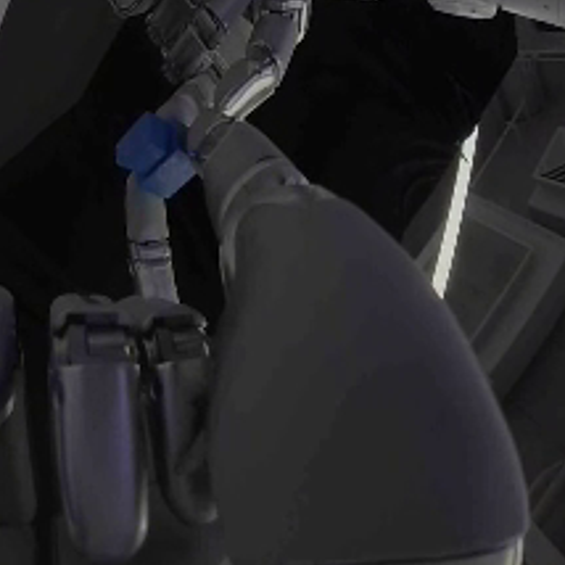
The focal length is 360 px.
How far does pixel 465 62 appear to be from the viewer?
1234 mm

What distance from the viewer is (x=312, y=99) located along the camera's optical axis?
1047 mm

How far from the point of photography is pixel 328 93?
3.485 feet

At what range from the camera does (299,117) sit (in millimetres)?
1052

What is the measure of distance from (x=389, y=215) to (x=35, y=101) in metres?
1.208

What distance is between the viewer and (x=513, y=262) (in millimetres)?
2317

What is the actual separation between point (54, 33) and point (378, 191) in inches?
45.20

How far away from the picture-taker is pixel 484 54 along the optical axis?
1.258 m

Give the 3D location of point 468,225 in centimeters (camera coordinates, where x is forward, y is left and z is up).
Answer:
(264.3, -149.0, 34.2)

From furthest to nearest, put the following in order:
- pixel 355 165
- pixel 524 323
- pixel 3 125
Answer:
pixel 524 323 → pixel 355 165 → pixel 3 125

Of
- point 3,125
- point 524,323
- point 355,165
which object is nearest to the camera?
point 3,125

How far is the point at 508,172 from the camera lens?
2.639 metres

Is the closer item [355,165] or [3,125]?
[3,125]

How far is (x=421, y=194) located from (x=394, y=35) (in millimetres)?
500

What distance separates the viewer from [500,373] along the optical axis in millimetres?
2172

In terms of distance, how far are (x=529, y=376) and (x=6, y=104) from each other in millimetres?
2848

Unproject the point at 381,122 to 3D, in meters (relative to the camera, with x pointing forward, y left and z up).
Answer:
(1.179, -0.355, 0.440)

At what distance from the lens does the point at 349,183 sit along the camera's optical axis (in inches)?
47.72

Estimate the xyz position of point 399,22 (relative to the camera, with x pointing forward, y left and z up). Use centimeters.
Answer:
(107.8, -42.8, 70.8)

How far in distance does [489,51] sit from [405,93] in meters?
0.517

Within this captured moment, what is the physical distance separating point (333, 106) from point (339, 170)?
173 millimetres

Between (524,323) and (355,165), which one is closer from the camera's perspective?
(355,165)
